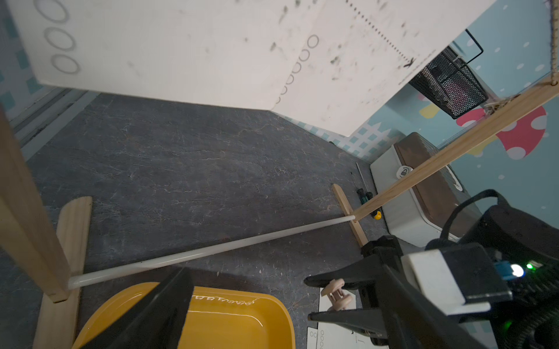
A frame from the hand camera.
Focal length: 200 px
Sideways distance, fingertips to the white rod at x=78, y=281? Reply in plain English.
About 25.1 centimetres left.
How far into the scene is the white rod at x=78, y=281, counting from the camera? Reply in plain English.
Roughly 24.1 centimetres.
